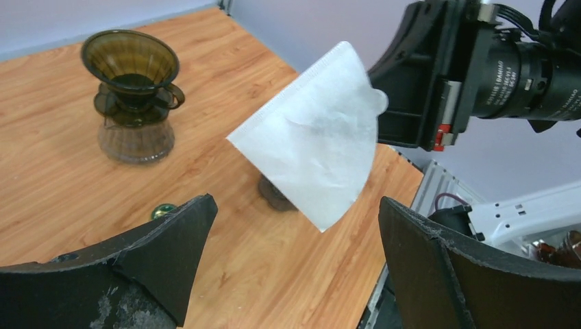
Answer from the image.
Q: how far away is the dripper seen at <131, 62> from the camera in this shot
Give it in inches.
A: ~15.6 inches.
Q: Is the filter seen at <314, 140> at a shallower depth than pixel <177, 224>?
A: No.
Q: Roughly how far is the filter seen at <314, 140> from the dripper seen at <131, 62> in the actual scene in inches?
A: ~12.4 inches.
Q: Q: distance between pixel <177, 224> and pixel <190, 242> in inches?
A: ~0.7 inches.
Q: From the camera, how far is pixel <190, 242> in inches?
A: ~4.8 inches.
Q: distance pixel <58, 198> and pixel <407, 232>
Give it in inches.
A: ~18.1 inches.
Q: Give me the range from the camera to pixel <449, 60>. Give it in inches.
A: ~7.6 inches.
